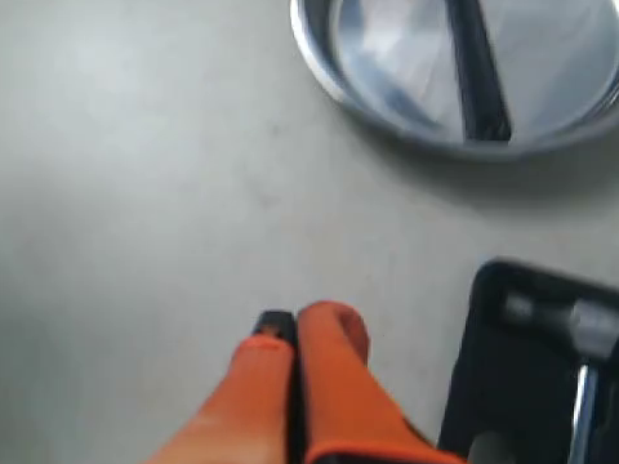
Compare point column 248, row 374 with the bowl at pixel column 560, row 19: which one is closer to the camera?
point column 248, row 374
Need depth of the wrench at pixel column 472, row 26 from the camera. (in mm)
397 mm
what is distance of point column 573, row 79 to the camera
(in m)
0.383 m
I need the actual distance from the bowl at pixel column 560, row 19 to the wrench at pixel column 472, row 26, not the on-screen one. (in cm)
5.5 cm
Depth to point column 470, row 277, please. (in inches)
14.1 in
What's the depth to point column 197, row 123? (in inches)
16.1 in
